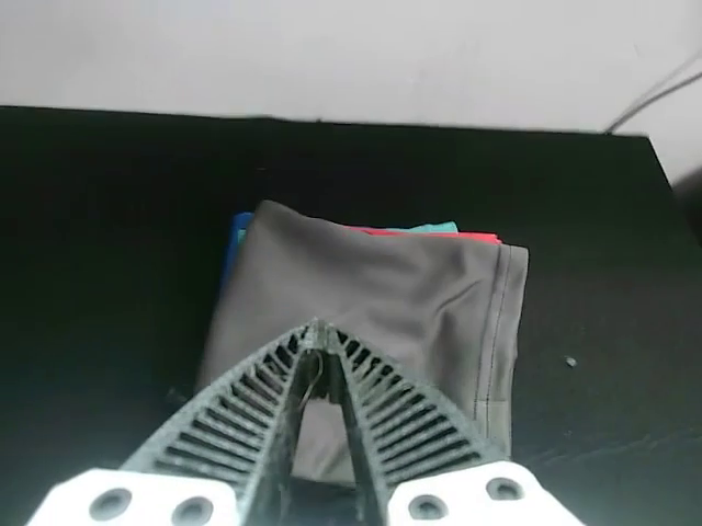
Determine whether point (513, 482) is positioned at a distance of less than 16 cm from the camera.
yes
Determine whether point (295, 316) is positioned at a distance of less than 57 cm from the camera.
yes
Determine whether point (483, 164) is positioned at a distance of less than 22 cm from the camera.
no
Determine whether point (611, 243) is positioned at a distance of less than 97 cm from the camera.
yes
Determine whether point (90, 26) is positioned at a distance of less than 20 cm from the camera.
no
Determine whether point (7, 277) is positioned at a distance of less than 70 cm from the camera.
yes
